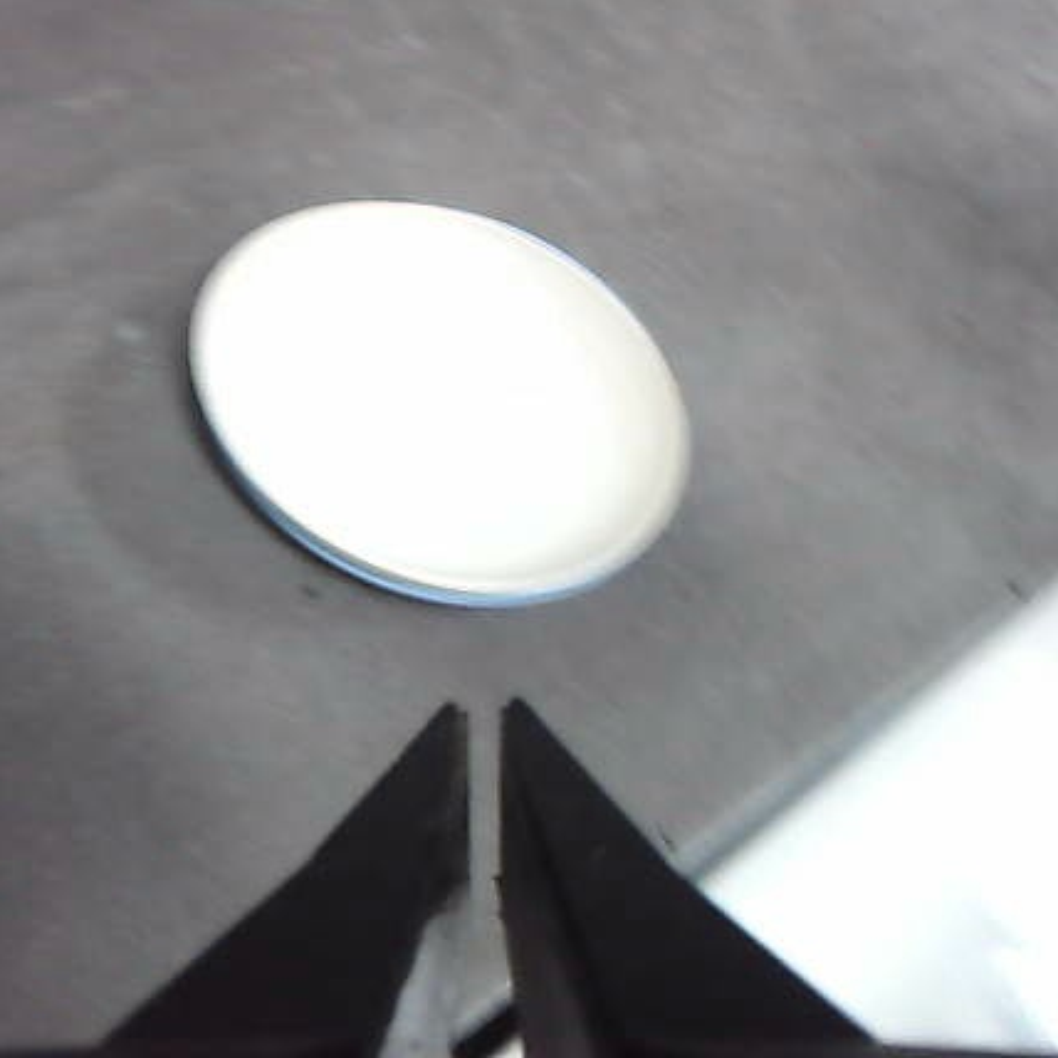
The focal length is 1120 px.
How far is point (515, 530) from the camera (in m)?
0.453
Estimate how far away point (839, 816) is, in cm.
42.7
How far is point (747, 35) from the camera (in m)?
0.699
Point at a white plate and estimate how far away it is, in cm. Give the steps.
Position in the image: (438, 396)
Edge pixels: (191, 321), (684, 486)
Span in pixels = sqrt((684 - 191)^2 + (486 - 321)^2) = 520 px
Actual span: about 21.6 cm
Distance = focal length * actual span / span in pixels = 1120 * 21.6 / 520 = 46.5 cm
